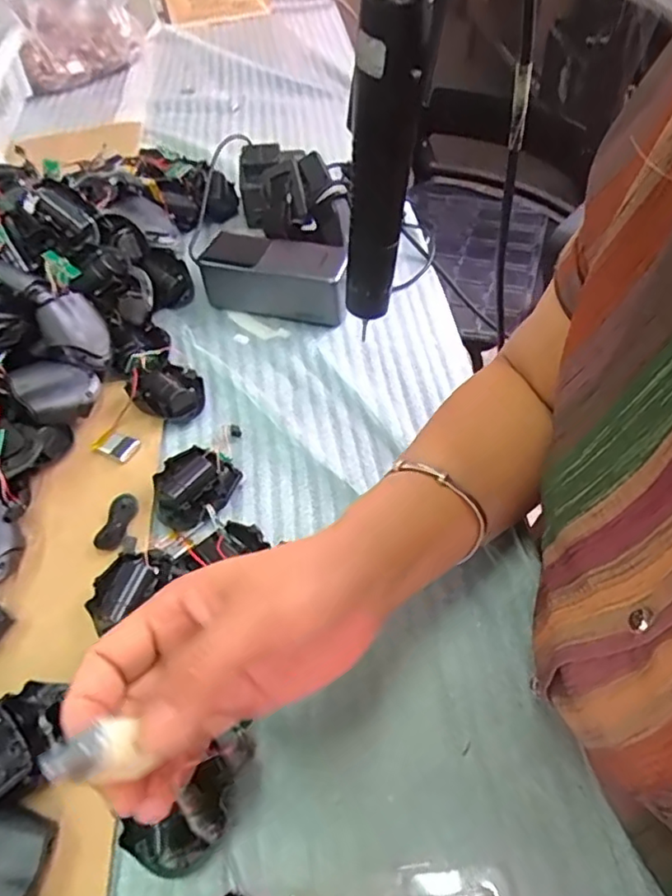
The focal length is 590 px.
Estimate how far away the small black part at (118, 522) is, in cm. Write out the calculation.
Edge pixels: (131, 494), (102, 551)
Real span ≈ 4.3 cm
Span in the image = sqrt((131 - 102)^2 + (551 - 494)^2) = 64 px
Depth = focal length * real span / span in the image = 590 * 4.3 / 64 = 39.6 cm
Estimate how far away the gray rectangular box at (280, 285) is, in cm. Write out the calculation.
Edge pixels: (196, 262), (345, 286)
Real span ≈ 13.7 cm
Span in the image = sqrt((345 - 196)^2 + (286 - 262)^2) = 151 px
Depth = focal length * real span / span in the image = 590 * 13.7 / 151 = 53.5 cm
